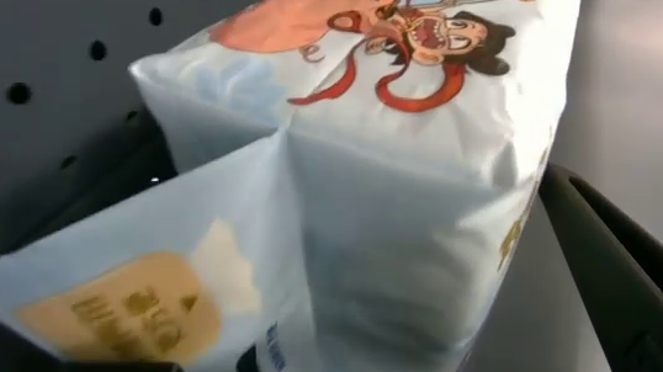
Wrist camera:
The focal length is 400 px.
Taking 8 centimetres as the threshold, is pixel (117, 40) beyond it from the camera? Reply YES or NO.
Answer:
YES
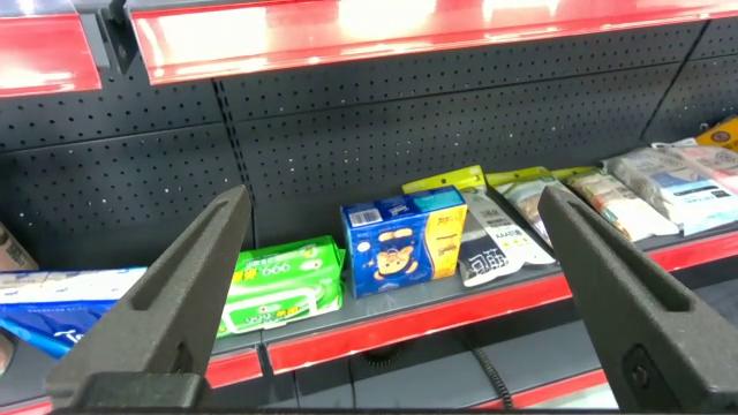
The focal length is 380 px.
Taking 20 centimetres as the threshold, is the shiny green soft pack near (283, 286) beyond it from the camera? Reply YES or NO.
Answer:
YES
